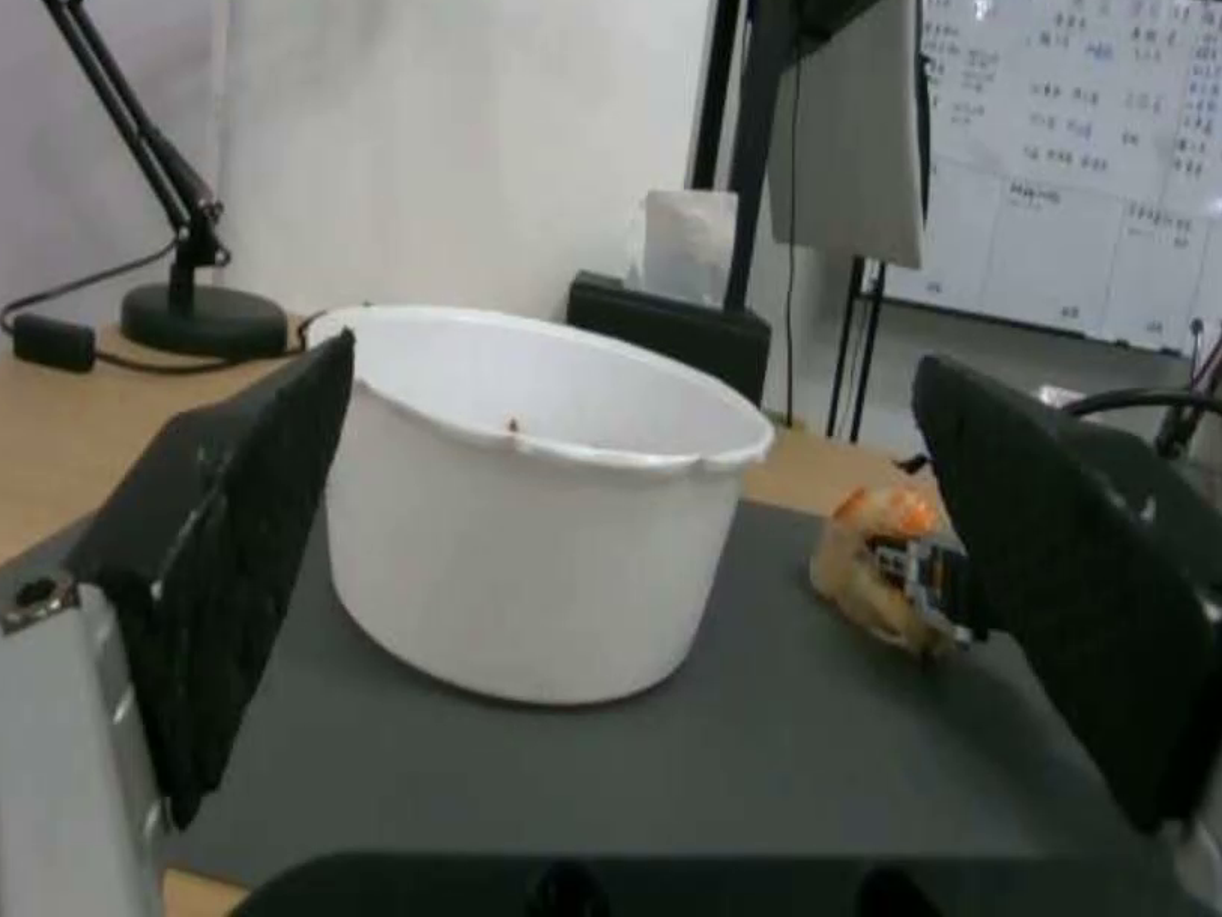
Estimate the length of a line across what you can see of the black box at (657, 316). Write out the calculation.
True size ≈ 19.6 cm
Opposite edges: (575, 281), (765, 363)
Size in the image = √((765 - 575)² + (363 - 281)²) = 207 px
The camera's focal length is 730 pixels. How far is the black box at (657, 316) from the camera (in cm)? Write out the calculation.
Depth = focal length · true size / size in the image = 730 · 19.6 / 207 = 69.1 cm
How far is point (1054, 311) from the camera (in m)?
2.745
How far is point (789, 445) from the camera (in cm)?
77.5
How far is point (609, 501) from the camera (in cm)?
28.0
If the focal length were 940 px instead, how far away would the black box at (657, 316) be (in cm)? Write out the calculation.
Depth = focal length · true size / size in the image = 940 · 19.6 / 207 = 89.0 cm
